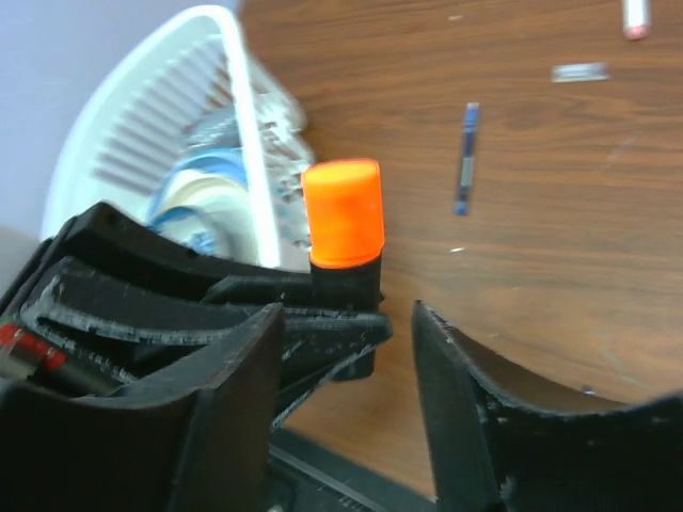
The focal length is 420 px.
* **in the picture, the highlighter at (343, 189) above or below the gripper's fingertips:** above
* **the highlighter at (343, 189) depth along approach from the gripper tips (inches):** 0.9
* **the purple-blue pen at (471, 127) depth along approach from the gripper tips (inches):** 11.7
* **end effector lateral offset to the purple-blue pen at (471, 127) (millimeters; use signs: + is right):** 125
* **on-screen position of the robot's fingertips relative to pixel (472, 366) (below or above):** above
